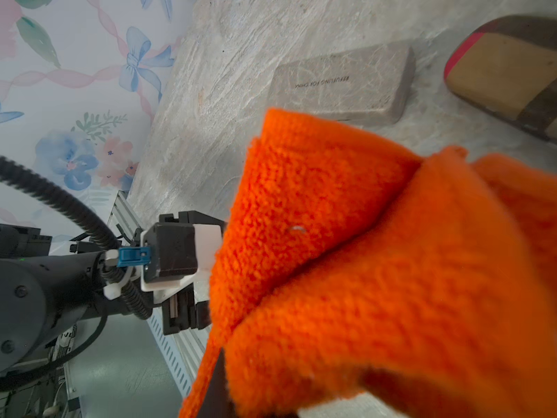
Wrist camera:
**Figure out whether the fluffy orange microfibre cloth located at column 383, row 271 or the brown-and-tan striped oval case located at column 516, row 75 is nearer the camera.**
the fluffy orange microfibre cloth

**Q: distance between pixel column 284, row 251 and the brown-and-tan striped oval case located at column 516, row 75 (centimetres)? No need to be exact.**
23 cm

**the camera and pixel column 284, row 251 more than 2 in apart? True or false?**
true

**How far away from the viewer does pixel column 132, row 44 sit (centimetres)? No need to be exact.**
57 cm

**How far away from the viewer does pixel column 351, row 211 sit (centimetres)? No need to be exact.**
7 cm

